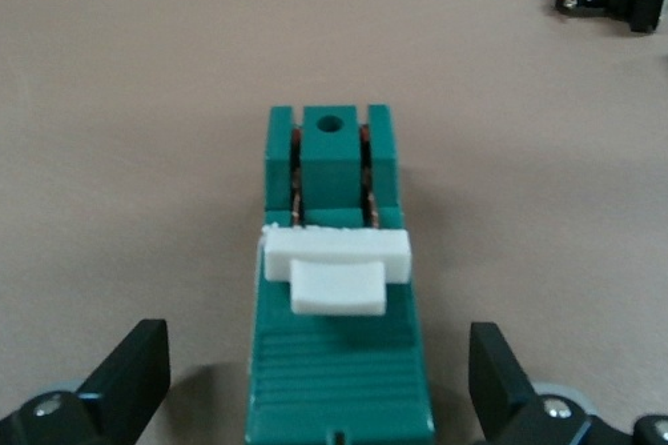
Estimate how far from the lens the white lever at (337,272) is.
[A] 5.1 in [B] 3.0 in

A

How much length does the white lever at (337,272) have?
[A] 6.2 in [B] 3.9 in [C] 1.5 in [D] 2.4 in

C

